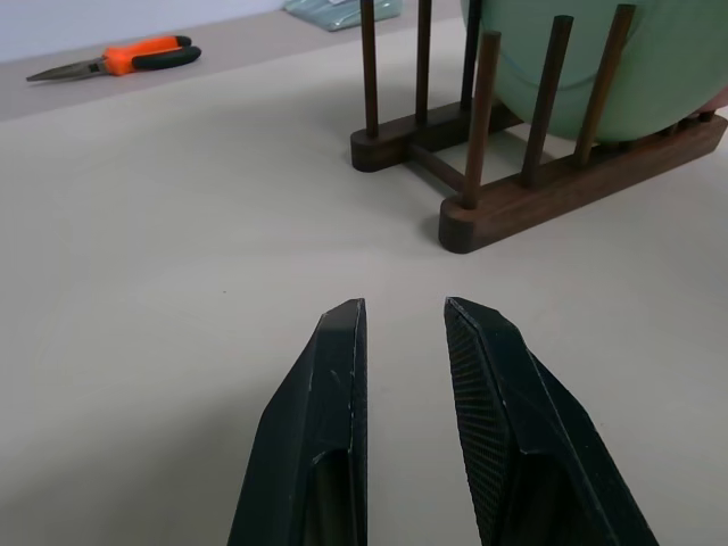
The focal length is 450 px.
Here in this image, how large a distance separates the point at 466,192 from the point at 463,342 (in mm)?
141

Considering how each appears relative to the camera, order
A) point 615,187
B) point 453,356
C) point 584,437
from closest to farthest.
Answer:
1. point 584,437
2. point 453,356
3. point 615,187

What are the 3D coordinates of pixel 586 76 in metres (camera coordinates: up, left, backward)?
(0.100, -0.111, -0.223)

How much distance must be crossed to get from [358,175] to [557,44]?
0.430 feet

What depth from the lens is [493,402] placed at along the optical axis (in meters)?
0.067

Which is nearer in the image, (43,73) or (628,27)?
(628,27)

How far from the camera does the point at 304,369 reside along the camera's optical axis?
0.238 ft

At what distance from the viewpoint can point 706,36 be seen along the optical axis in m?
0.186

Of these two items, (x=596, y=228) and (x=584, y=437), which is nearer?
(x=584, y=437)

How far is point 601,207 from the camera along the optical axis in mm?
248

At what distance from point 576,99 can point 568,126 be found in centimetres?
1.7

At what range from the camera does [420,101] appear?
11.27 inches

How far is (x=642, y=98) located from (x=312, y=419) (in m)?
0.231

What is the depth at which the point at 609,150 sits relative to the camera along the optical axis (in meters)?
0.254

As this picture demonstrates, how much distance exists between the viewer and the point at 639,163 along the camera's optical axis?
257mm

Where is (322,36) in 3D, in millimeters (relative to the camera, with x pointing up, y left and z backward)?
(276, 49, -514)

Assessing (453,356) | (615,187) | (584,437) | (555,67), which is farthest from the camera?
(615,187)

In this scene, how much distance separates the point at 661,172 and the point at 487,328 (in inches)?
10.26

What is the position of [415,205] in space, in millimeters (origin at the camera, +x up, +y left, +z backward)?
(40, -29, -254)

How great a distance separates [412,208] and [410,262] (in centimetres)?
4.6

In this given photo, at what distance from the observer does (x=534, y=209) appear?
22.9 cm

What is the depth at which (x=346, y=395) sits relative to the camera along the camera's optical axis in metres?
0.066

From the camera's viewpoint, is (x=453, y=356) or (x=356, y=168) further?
(x=356, y=168)
